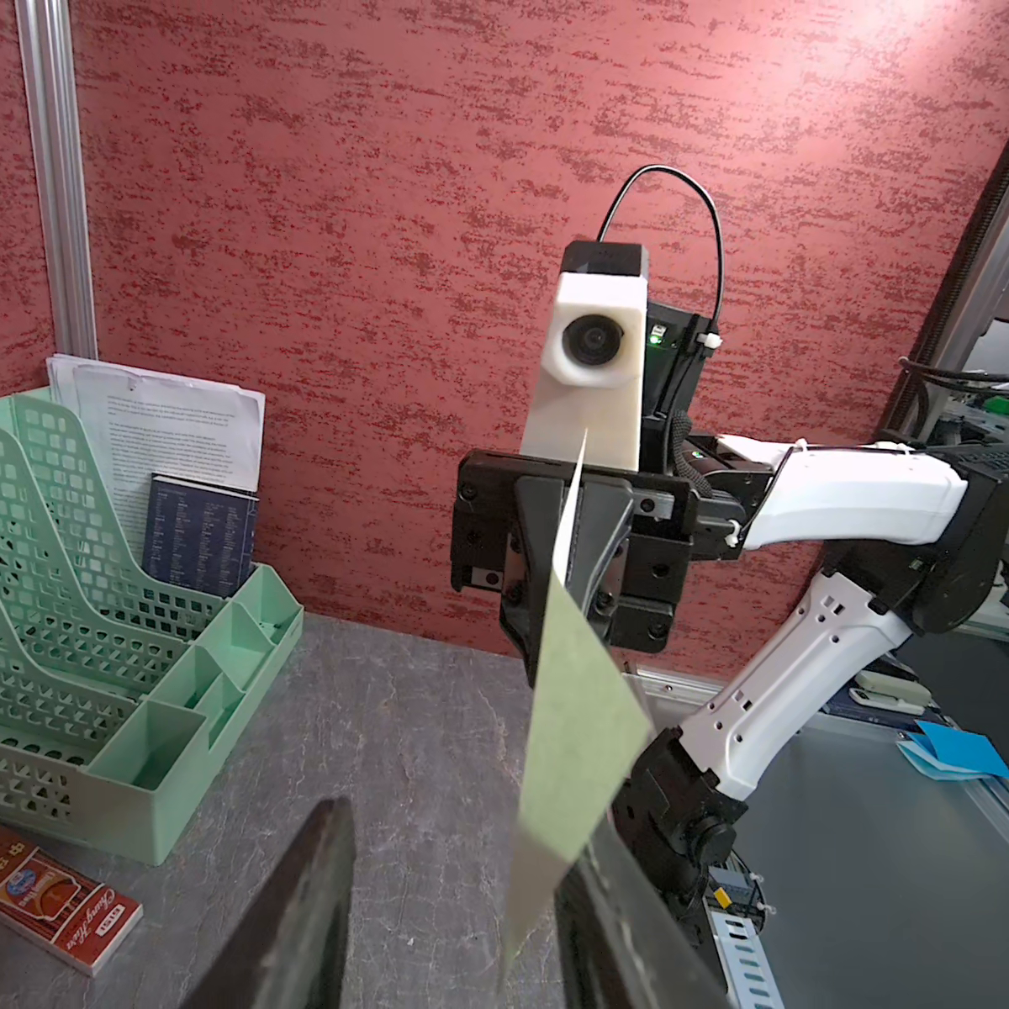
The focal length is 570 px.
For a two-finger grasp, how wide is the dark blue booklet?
The breadth of the dark blue booklet is about 133 mm.
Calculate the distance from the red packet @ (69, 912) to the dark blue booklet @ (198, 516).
The distance separating the red packet @ (69, 912) and the dark blue booklet @ (198, 516) is roughly 386 mm.
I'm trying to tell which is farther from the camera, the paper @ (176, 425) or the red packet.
Of the paper @ (176, 425) and the red packet, the one sitting further away is the paper.
